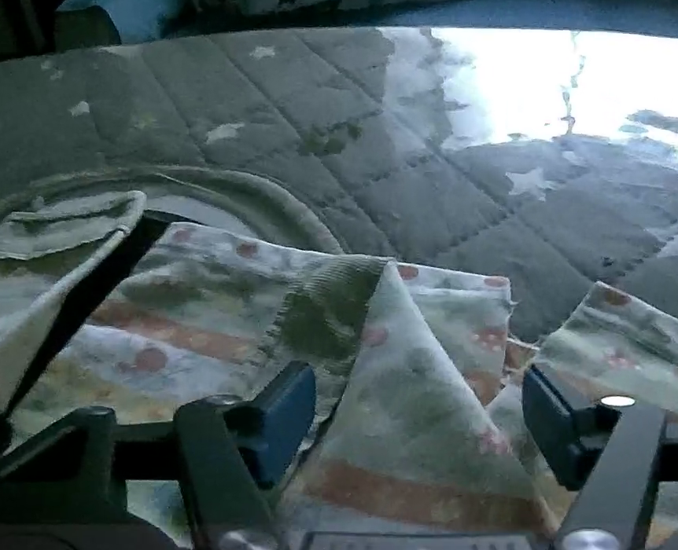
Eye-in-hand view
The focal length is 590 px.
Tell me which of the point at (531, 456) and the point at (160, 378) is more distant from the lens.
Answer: point at (160, 378)
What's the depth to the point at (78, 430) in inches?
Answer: 3.5
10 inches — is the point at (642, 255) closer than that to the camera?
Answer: yep
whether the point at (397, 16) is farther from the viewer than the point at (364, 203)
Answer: yep
